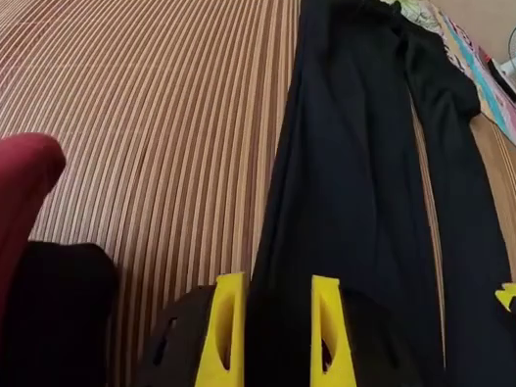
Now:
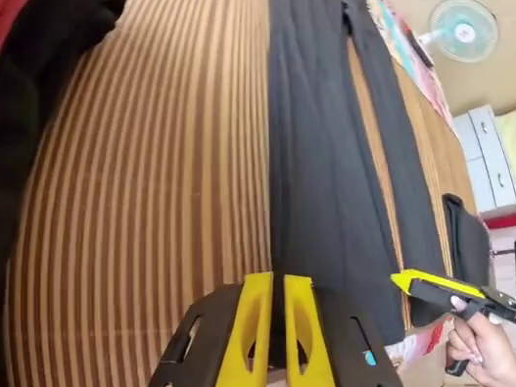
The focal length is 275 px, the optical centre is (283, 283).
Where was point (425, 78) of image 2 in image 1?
[514, 118]
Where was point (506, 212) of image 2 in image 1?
out of view
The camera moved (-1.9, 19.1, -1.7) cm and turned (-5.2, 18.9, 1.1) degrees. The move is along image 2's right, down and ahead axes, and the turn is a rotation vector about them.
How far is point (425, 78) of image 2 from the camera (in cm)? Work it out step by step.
In image 1: (514, 118)
Lens distortion: too large to triangulate
Depth by eye ≈ 88.5 cm
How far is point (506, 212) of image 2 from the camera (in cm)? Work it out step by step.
In image 1: out of view, so can't triangulate
Depth by eye ≈ 166.6 cm
